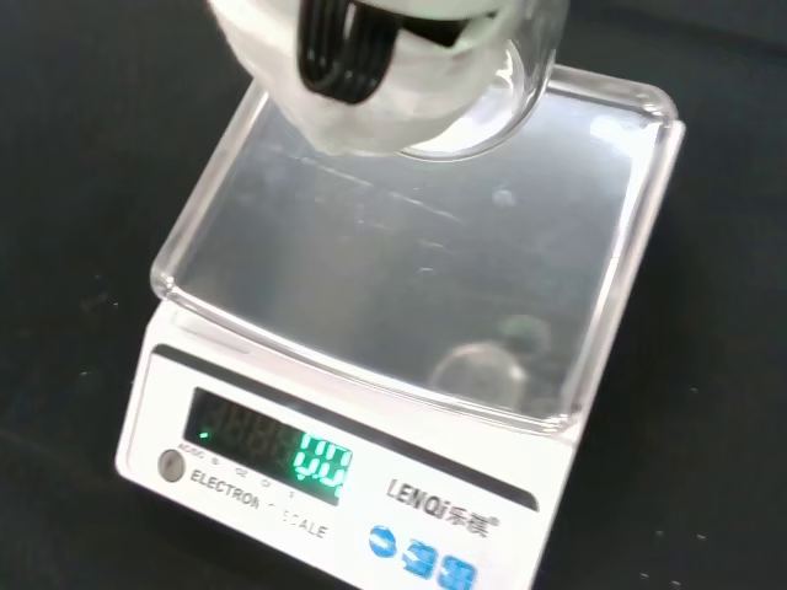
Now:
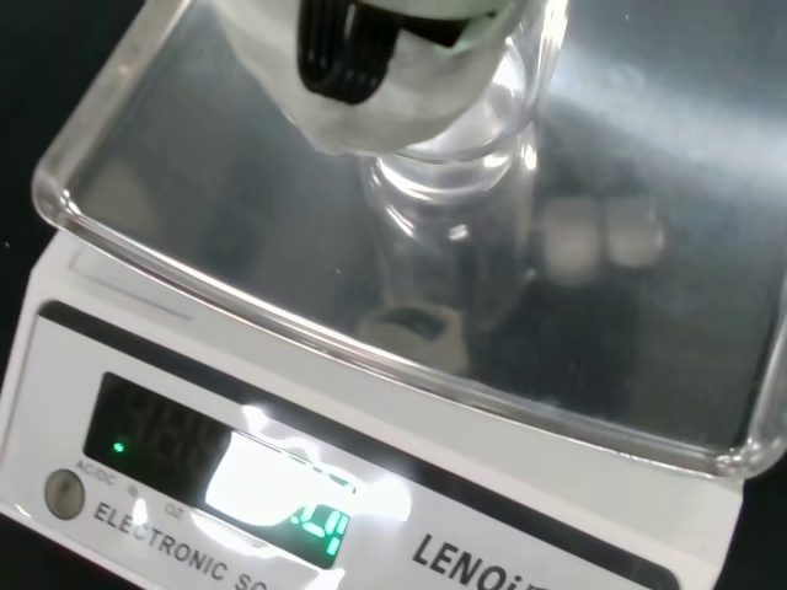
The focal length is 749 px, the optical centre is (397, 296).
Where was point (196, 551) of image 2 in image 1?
[255, 497]
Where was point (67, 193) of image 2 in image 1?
[171, 279]
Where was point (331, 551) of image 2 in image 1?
[337, 494]
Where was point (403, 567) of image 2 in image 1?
[380, 500]
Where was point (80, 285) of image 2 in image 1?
[179, 334]
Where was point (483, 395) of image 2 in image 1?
[419, 394]
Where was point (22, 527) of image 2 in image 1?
[143, 488]
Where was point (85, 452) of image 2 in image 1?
[184, 438]
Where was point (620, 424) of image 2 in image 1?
[495, 408]
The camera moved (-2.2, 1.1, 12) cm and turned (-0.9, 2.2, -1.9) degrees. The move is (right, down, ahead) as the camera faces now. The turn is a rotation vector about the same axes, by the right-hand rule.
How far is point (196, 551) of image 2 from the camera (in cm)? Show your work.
Match in image 1: (255, 497)
Lens distortion: small
Without the rotation = (255, 497) rotated by (0.9, -2.2, 1.9) degrees = (219, 481)
Disparity in y = 481 - 551 = -70 px
Pixels from centre = 481 - 296 = 185 px
Depth = (focal length * move down - pixels from centre * move ahead) / disparity = (749 * 1.1 - 185 * 12) / (-70) = (823.9 - 2220) / (-70) = -1396.1 / (-70) = 19.9 cm
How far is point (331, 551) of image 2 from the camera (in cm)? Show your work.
Match in image 1: (337, 494)
Lens distortion: small
Without the rotation = (337, 494) rotated by (0.9, -2.2, 1.9) degrees = (302, 480)
Disparity in y = 480 - 551 = -71 px
Pixels from centre = 480 - 296 = 184 px
Depth = (focal length * move down - pixels from centre * move ahead) / disparity = (749 * 1.1 - 184 * 12) / (-71) = (823.9 - 2208) / (-71) = -1384.1 / (-71) = 19.5 cm
